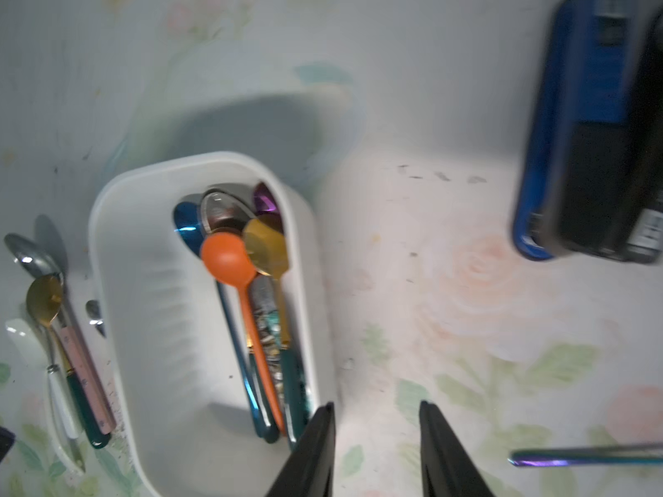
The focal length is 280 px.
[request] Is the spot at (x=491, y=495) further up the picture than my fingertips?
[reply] no
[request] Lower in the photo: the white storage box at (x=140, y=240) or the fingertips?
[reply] the fingertips
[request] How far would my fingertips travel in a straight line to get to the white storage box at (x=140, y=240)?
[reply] 0.243 m
